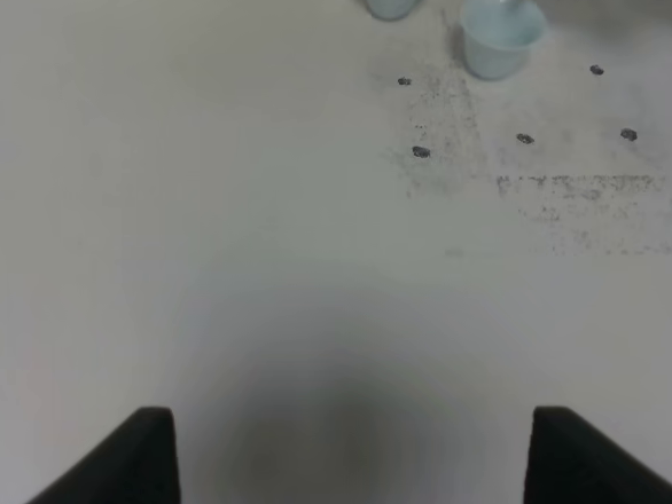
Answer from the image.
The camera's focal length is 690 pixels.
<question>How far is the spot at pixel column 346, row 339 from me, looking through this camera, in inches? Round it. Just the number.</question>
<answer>15</answer>
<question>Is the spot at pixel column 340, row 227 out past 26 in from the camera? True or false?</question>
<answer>False.</answer>
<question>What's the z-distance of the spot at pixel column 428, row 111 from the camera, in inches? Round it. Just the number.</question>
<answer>19</answer>
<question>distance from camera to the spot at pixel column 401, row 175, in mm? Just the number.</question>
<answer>446</answer>
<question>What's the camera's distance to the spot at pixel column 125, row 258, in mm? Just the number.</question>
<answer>401</answer>
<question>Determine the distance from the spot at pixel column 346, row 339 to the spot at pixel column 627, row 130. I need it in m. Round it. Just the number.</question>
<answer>0.25</answer>
